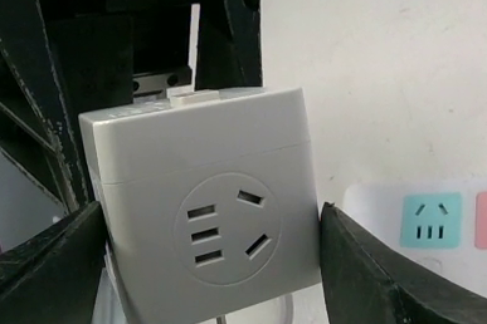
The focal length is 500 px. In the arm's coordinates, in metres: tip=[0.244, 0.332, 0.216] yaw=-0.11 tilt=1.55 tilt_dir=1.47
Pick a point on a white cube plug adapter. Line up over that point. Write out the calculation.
White cube plug adapter: at (203, 175)
Where the gripper would land: (211, 215)
Error right in the picture ≈ 0.013 m
Error up in the picture ≈ -0.003 m
Picture right, in the arm's axes = (cos(yaw), sin(yaw)) = (cos(-0.11), sin(-0.11)) = (0.994, -0.110)
Picture up, in the arm's axes = (-sin(yaw), cos(yaw)) = (0.110, 0.994)
Move = error right * picture right + error up * picture up = 0.013 * (0.994, -0.110) + (-0.003) * (0.110, 0.994) = (0.013, -0.004) m
New position = tip + move = (0.244, 0.332) + (0.013, -0.004) = (0.257, 0.328) m
Distance to move = sqrt(0.013^2 + (-0.004)^2) = 0.014 m
Lined up before moving (within 0.02 m)? 0.014 < 0.02, so yes
